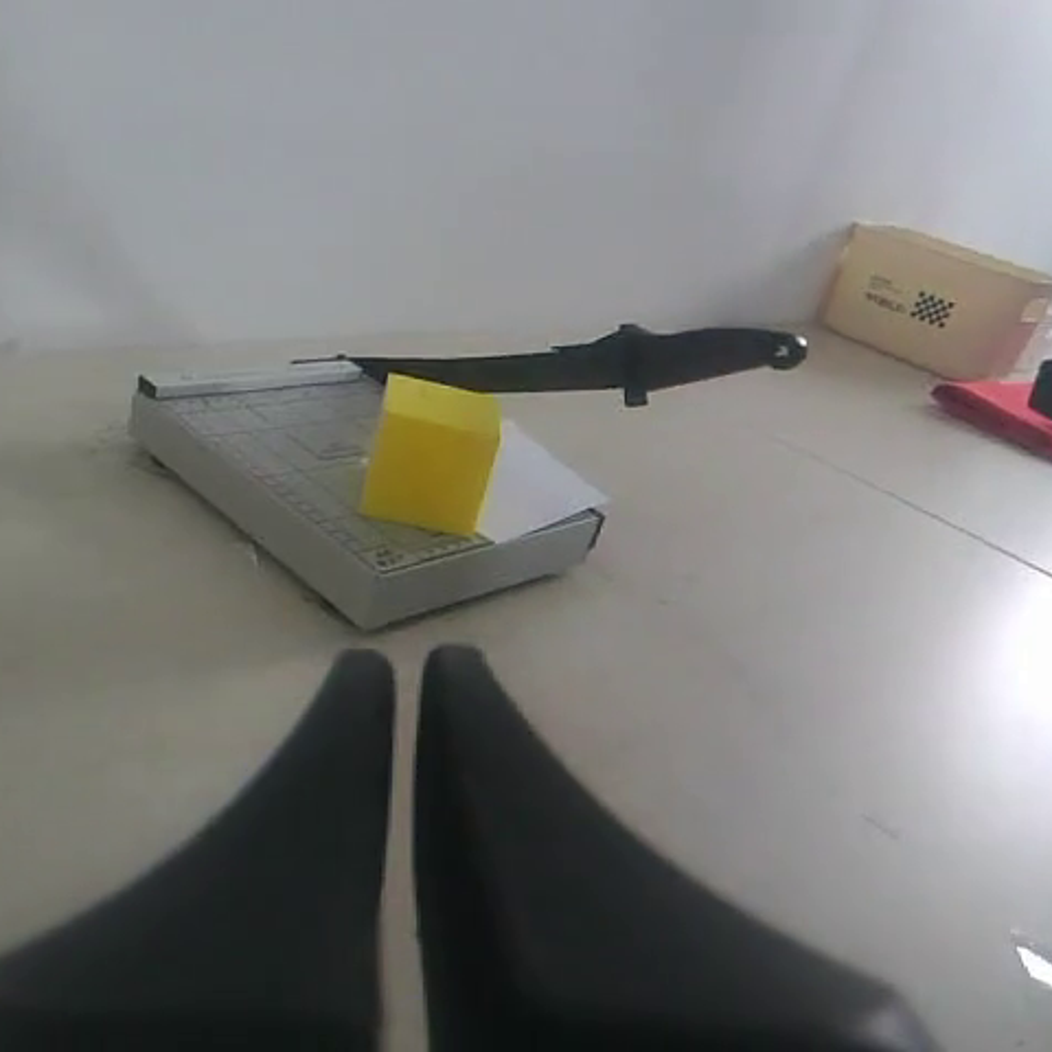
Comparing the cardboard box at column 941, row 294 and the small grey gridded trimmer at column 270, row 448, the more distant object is the cardboard box.
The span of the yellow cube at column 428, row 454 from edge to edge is 6.1 cm.
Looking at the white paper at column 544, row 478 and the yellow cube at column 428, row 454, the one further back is the white paper.
